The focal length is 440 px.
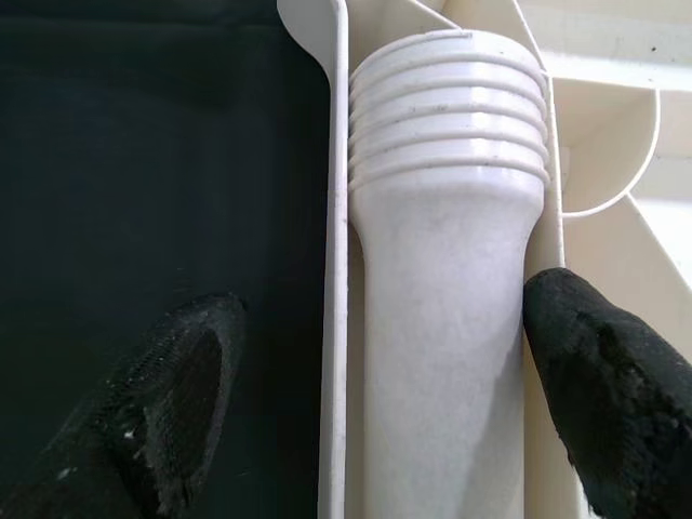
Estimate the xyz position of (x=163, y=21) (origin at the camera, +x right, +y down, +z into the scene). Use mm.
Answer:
(-67, -85, 158)

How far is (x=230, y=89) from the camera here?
6.14 inches

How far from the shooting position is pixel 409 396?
3.57 inches

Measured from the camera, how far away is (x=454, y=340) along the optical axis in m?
0.088

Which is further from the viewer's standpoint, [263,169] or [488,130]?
[263,169]

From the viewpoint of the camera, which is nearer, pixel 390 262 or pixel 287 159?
pixel 390 262

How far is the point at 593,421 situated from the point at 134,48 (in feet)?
0.576

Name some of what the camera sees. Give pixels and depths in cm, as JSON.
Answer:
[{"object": "threaded leg", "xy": [444, 358], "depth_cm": 8.8}]

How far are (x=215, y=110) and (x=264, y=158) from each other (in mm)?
25

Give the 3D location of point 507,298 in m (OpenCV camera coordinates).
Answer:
(0.032, 0.009, 0.089)

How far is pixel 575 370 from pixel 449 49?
67 millimetres

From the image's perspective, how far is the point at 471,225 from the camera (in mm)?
88

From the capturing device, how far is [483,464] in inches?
3.38

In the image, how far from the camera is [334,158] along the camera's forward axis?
98 millimetres

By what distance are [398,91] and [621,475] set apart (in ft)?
0.260

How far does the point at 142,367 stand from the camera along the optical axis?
67 mm

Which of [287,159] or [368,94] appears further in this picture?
[287,159]

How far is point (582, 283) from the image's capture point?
0.284 ft
